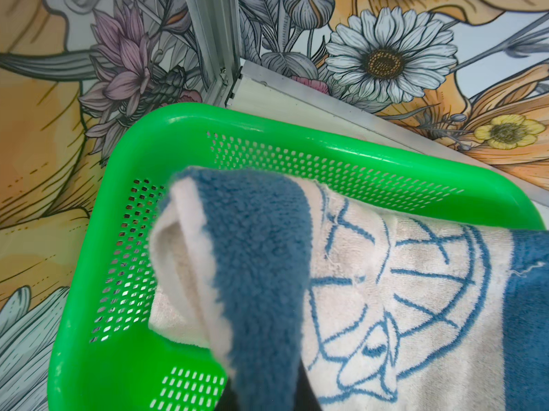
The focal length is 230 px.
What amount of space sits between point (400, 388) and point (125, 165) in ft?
0.84

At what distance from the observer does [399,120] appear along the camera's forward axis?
0.33 meters

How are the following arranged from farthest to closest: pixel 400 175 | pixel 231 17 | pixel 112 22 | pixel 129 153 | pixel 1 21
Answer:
pixel 231 17
pixel 400 175
pixel 129 153
pixel 112 22
pixel 1 21

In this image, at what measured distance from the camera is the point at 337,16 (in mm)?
224

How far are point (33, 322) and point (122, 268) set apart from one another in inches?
3.00

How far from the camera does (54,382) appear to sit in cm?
16.2

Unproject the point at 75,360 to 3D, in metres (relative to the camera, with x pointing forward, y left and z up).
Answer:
(0.169, 0.147, -0.107)

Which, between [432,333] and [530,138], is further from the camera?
[530,138]

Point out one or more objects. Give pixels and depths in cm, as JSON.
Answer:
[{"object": "cream-bordered blue towel", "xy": [391, 284], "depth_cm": 16.6}, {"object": "green basket", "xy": [267, 127], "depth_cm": 19.6}]

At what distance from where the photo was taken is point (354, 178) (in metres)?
0.23

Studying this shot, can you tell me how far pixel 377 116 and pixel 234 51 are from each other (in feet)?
0.71

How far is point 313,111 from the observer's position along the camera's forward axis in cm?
31.9

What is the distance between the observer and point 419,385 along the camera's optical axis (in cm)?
16.4

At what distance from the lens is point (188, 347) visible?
25.4 centimetres

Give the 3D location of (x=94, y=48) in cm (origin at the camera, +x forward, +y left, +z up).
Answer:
(14.6, 11.9, 9.7)

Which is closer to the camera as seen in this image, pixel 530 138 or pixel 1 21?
pixel 1 21

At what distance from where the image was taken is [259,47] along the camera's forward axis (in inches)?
11.66

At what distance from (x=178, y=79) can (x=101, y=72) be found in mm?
106
